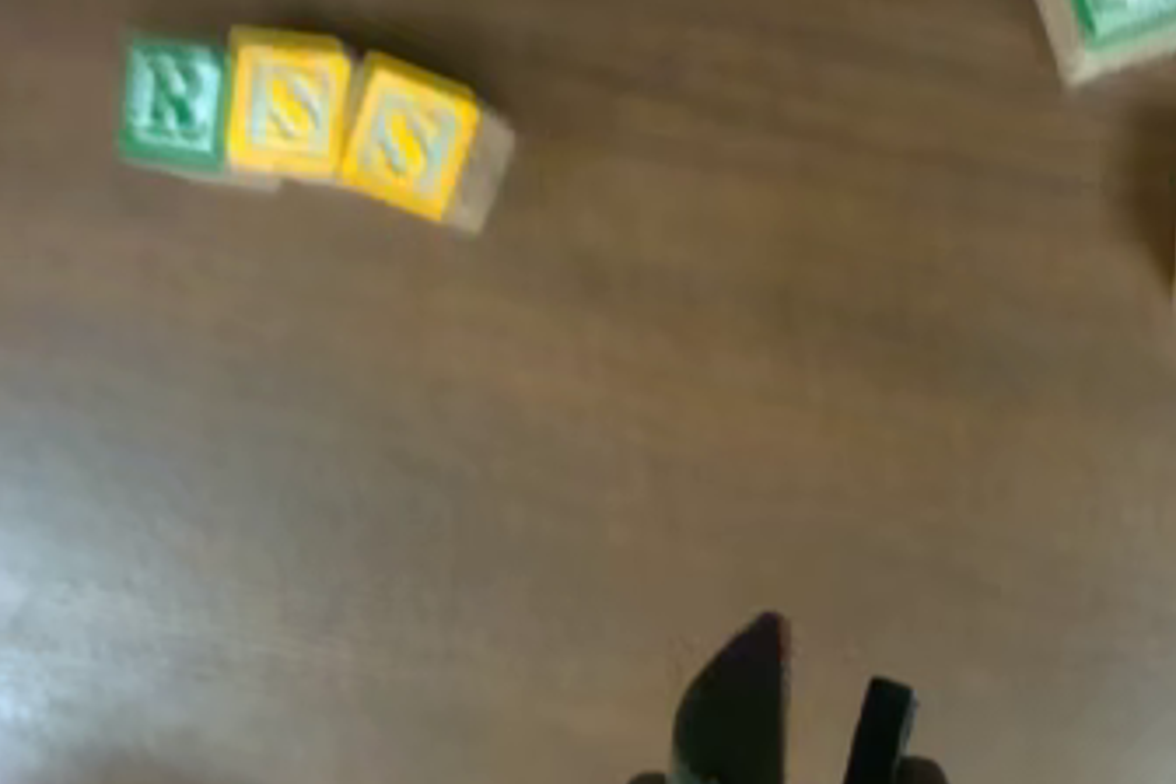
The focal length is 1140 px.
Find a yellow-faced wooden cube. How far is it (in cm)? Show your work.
Location: (288, 68)
Endpoints: (278, 172), (294, 37)
Size in the image = √((294 − 278)² + (172 − 37)²) = 136 px
Physical size ≈ 3.5 cm
Depth = focal length × physical size / size in the image = 1140 × 3.5 / 136 = 29.3 cm
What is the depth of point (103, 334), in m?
0.335
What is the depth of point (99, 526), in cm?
33.9
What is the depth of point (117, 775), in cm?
34.3
